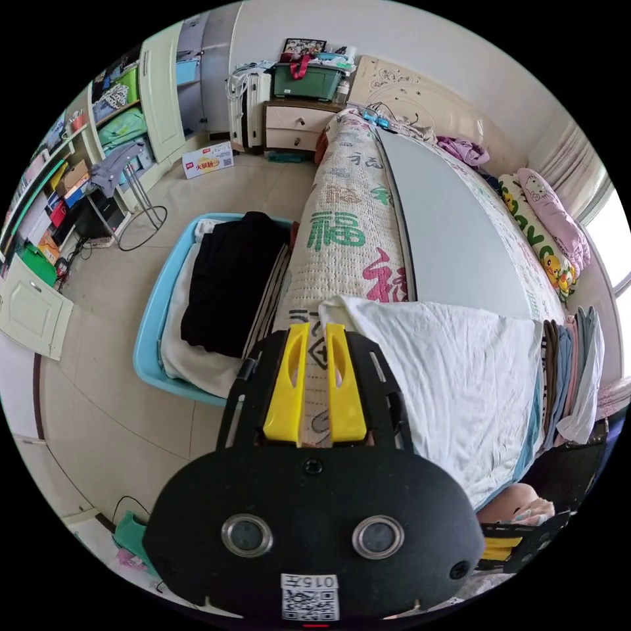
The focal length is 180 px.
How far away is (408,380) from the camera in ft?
0.64

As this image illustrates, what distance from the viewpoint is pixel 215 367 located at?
1.346 ft

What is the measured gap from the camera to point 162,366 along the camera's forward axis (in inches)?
16.34

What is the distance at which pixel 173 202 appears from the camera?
35.64 inches

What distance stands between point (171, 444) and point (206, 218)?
90.4 centimetres

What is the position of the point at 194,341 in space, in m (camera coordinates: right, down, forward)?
(-0.300, 0.048, 0.391)

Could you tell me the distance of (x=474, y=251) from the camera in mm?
333

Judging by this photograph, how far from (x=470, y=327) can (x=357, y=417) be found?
273 mm

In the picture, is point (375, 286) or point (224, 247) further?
point (224, 247)

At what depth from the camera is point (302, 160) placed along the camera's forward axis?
1.17 meters

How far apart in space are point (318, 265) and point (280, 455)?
0.807 ft

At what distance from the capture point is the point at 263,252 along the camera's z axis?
478mm

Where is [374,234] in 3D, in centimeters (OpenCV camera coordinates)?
(10.1, -15.6, 30.1)

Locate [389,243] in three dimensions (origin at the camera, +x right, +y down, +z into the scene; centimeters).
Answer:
(12.9, -14.0, 30.1)

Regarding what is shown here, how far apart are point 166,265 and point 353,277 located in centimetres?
56.3

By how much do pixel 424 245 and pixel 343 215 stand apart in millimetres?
166

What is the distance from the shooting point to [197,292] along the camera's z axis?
0.41 metres

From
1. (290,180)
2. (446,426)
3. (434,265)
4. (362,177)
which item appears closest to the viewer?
(446,426)

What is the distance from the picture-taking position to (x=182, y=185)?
3.192ft

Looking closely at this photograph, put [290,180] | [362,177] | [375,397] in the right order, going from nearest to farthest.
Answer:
[375,397], [362,177], [290,180]

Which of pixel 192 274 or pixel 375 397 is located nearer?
pixel 375 397

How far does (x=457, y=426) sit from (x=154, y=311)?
729 millimetres

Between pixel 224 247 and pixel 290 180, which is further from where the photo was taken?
pixel 290 180
